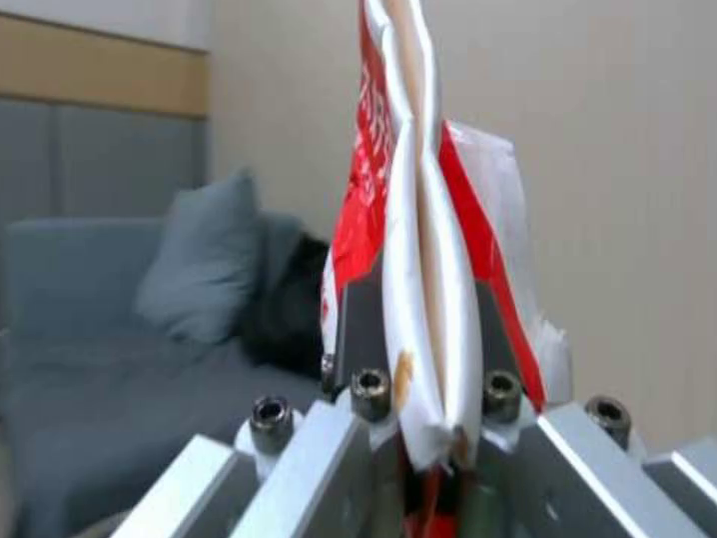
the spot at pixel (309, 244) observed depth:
127 cm.
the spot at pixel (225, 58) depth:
187 cm.
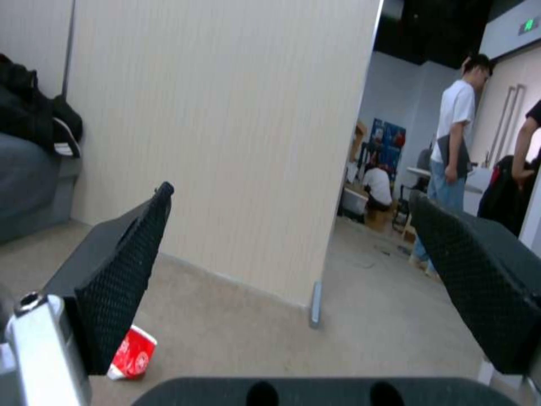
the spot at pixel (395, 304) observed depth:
167 cm.
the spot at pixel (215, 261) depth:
128 cm.
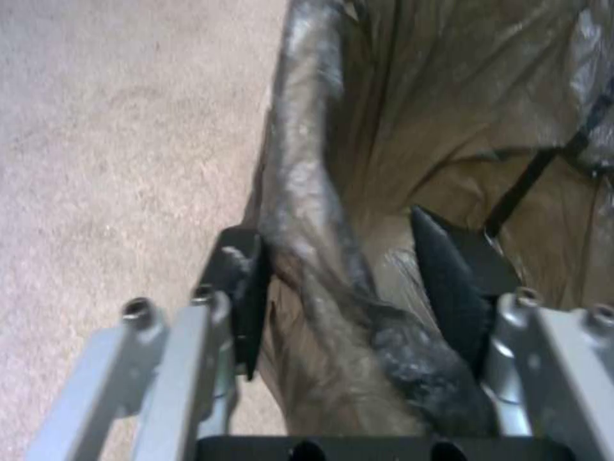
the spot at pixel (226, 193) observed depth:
35 cm.
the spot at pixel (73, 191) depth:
34 cm.
